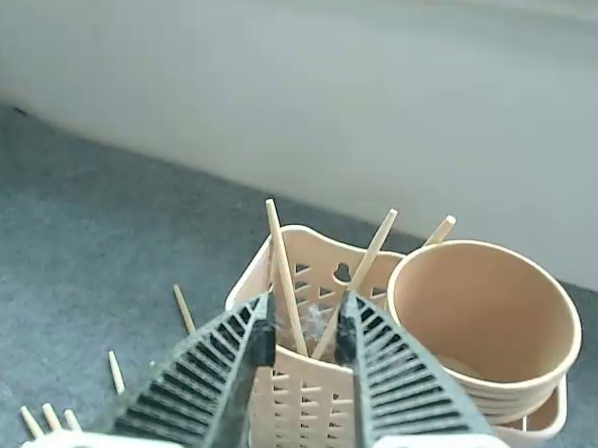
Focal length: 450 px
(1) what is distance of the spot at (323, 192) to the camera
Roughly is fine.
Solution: 20 inches
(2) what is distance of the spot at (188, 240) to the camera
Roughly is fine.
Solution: 19 inches
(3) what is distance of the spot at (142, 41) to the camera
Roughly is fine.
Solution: 20 inches
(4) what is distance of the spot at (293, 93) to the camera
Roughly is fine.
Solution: 18 inches
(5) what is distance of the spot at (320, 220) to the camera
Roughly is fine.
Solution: 20 inches
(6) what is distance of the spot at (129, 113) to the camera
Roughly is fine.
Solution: 23 inches
